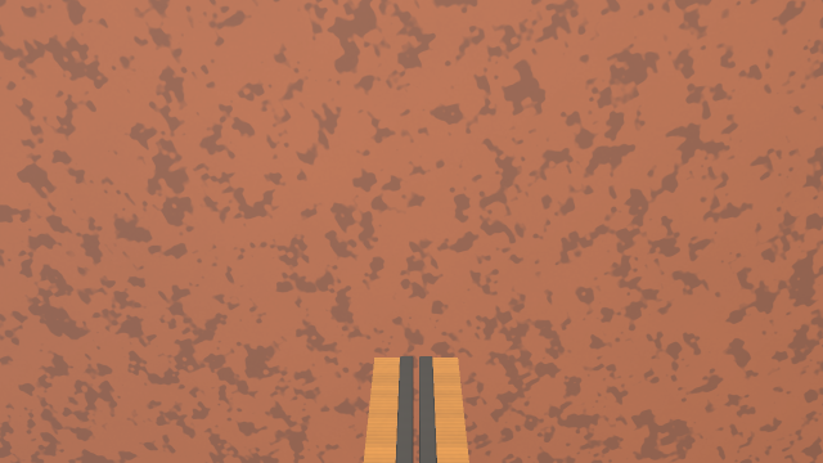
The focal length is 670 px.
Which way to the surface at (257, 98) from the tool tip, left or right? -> left
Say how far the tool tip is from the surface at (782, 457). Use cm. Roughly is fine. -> 15
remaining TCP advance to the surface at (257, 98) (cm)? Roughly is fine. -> 8
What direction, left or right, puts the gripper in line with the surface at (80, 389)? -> left
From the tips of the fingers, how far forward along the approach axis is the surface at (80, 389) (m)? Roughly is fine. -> 0.08
